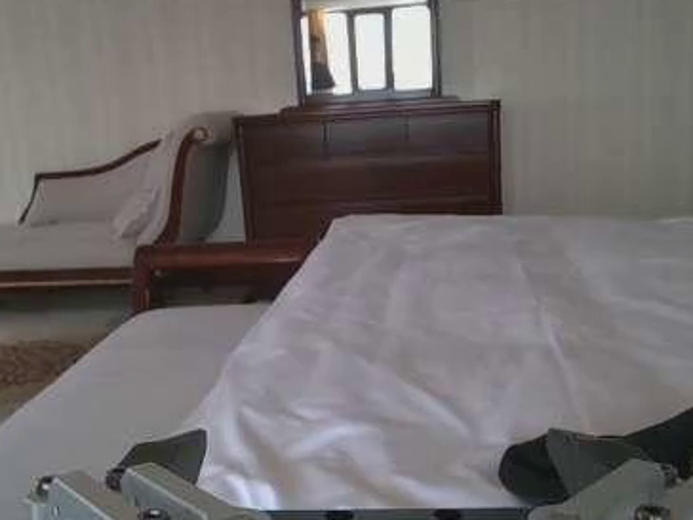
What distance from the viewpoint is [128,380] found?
137.8 centimetres

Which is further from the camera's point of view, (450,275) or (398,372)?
(450,275)

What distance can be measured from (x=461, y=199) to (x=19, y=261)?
76.69 inches

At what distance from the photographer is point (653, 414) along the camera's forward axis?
70.0 cm

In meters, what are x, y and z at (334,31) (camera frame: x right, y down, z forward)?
(-0.059, -1.095, 3.617)

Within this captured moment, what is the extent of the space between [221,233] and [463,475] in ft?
11.040

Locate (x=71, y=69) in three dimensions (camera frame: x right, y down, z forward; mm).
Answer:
(-1391, -962, 3784)

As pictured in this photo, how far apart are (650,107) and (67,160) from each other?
115.01 inches

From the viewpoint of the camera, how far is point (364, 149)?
10.762 ft

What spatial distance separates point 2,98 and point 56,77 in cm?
31.4

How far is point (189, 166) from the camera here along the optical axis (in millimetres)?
3124

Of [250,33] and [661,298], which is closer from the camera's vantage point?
[661,298]

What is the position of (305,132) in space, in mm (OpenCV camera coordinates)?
(-178, -554, 3284)

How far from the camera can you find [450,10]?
358.0 centimetres

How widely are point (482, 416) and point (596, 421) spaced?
10.4cm

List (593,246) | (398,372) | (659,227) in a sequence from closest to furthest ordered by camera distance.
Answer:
1. (398,372)
2. (593,246)
3. (659,227)

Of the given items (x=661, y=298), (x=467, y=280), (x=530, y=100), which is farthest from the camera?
(x=530, y=100)

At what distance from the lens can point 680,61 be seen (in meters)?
3.540

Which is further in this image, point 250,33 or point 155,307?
point 250,33

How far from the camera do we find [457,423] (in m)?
0.704

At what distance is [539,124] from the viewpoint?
365.6 centimetres

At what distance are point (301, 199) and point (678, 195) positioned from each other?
1846mm

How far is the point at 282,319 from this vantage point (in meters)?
1.123
